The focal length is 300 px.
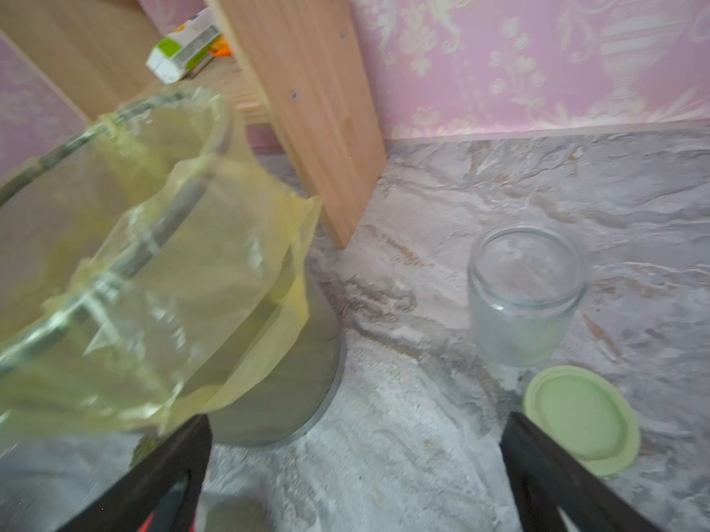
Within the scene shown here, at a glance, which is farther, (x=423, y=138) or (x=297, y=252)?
(x=423, y=138)

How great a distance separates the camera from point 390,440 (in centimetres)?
29.9

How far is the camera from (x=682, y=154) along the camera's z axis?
1.232 feet

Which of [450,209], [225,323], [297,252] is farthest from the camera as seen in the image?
[450,209]

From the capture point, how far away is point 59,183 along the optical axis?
0.827 feet

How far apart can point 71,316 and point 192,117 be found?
7.27 inches

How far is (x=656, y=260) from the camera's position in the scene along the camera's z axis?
31.7 cm

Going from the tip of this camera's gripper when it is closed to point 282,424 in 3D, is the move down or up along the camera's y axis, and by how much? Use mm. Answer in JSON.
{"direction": "down", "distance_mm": 94}

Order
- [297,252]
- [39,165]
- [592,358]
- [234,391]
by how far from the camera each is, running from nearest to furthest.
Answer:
[234,391], [297,252], [39,165], [592,358]

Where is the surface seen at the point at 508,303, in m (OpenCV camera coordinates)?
(0.108, 0.024, 0.211)

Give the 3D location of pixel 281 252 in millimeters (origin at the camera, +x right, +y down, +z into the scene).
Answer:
(-44, -8, 176)

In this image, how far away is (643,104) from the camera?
16.65 inches

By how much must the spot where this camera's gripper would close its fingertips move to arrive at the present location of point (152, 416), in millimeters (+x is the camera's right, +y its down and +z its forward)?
(-89, 13, 36)

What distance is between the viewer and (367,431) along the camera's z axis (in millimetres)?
310

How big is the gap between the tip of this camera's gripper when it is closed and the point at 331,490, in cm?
24.9

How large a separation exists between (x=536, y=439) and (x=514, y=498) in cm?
2.0

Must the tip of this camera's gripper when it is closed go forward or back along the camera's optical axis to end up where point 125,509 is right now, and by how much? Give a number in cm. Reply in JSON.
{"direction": "back", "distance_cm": 3.1}

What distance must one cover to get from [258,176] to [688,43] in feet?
1.756

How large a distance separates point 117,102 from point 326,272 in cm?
44.8

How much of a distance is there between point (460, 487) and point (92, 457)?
46.0cm

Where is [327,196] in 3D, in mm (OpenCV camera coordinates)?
(-36, -88, 399)

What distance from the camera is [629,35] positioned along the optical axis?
37.1 cm

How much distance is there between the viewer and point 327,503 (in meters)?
0.286

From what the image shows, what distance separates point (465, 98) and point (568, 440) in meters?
0.467

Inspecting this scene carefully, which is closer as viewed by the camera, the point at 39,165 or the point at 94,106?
the point at 39,165

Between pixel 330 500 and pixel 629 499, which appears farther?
pixel 330 500

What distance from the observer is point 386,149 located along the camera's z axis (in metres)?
0.572
